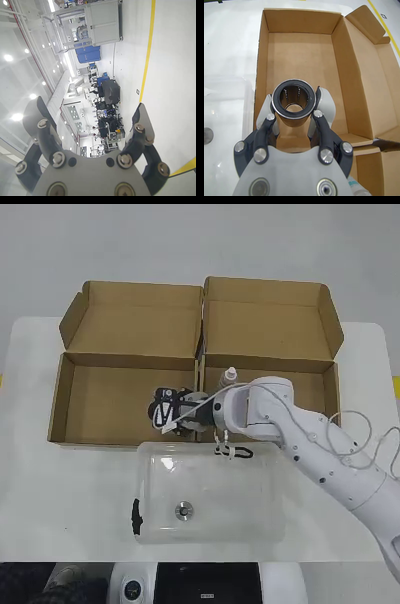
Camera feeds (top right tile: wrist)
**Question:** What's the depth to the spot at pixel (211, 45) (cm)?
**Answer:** 23.2 cm

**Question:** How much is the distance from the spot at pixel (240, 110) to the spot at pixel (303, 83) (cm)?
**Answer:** 18.3 cm

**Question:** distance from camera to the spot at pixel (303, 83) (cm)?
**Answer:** 11.2 cm

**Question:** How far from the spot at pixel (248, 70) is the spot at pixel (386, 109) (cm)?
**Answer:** 38.3 cm

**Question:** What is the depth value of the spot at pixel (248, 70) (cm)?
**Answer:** 23.2 cm

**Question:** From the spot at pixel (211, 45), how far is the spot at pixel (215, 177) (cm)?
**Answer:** 35.1 cm

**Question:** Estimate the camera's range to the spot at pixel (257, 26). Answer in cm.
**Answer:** 26.5 cm

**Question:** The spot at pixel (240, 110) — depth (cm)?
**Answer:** 20.5 cm

